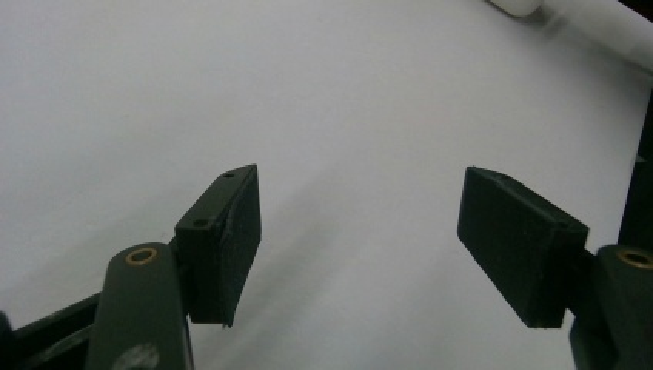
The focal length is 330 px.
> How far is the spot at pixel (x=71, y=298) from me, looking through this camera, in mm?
120 millimetres
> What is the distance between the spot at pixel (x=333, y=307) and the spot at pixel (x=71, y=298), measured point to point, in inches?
3.9 inches
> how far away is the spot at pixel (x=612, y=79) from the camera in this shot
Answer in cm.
31.6 centimetres
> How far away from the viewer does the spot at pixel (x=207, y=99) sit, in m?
0.181 metres
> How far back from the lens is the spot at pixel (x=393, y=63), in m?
0.240 metres
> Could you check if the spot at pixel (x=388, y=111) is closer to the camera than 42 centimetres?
yes
